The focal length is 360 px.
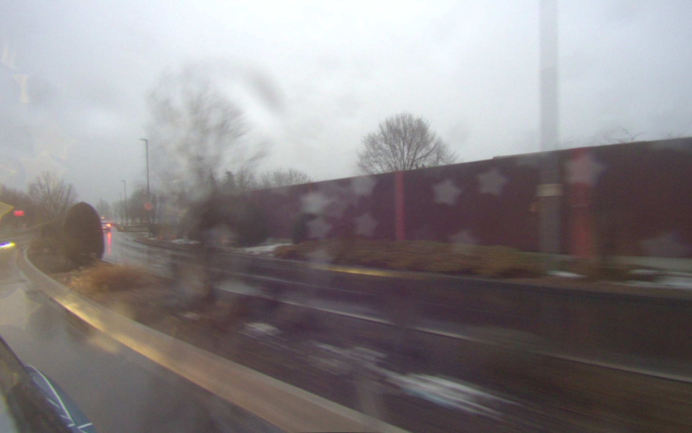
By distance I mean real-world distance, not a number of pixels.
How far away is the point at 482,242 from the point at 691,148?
5097 millimetres

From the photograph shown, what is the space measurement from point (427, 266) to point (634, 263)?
164 inches

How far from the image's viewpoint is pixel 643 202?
318 inches

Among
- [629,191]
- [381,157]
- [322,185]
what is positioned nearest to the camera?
[629,191]

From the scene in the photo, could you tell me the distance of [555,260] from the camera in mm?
7756

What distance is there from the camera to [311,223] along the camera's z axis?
594 inches

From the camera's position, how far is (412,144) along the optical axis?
42059 millimetres

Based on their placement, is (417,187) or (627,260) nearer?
(627,260)

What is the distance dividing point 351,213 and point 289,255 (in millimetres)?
3855

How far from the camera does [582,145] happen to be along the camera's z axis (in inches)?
353

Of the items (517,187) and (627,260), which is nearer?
(627,260)

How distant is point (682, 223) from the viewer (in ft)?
25.8

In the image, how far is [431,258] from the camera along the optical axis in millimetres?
9415

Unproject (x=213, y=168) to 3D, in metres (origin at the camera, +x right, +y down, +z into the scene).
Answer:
(-1.86, -0.67, 5.27)

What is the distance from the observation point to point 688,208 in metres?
7.81

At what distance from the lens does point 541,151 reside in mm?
9714

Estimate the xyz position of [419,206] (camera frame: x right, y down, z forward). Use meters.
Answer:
(2.83, -0.29, 12.84)

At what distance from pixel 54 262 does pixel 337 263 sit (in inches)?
420

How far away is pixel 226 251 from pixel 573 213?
846cm

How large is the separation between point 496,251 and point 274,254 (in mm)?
8149

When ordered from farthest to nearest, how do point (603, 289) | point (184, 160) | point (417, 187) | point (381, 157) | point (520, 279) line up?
1. point (381, 157)
2. point (417, 187)
3. point (520, 279)
4. point (603, 289)
5. point (184, 160)

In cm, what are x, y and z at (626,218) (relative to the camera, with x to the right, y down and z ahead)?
(674, 7, 848)

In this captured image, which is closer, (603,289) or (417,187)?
(603,289)
